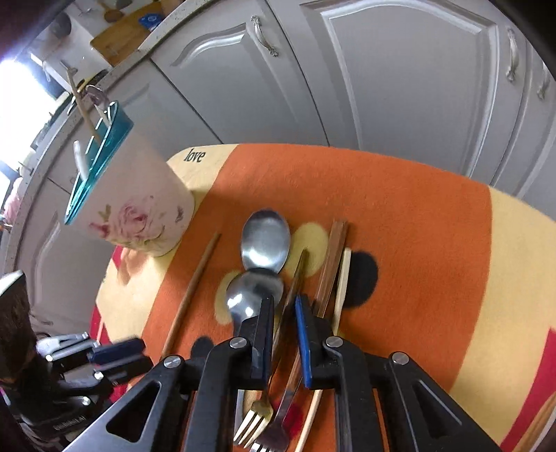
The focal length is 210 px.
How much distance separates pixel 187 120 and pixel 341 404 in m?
0.822

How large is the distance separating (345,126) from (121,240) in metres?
0.503

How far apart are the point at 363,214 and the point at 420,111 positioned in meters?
0.349

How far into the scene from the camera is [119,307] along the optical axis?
0.724 ft

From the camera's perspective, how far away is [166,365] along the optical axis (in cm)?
6.2

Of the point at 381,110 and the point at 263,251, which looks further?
the point at 381,110

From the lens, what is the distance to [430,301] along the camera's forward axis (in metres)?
0.102

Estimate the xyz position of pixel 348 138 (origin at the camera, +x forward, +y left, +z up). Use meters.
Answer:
(0.474, -0.172, 0.274)

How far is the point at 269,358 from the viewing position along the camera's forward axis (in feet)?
0.246

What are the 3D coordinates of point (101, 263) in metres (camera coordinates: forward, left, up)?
(0.518, 0.581, -0.056)

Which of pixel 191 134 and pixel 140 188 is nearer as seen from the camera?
pixel 140 188

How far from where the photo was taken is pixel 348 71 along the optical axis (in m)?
0.290

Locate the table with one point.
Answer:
(504, 278)

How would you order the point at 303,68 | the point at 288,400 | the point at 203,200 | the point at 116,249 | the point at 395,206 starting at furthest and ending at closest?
the point at 303,68 > the point at 116,249 > the point at 203,200 > the point at 395,206 > the point at 288,400

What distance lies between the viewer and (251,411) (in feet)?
0.370

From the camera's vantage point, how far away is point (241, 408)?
119 millimetres

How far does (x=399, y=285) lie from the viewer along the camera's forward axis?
11.5cm

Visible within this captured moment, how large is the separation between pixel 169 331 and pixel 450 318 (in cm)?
21.8
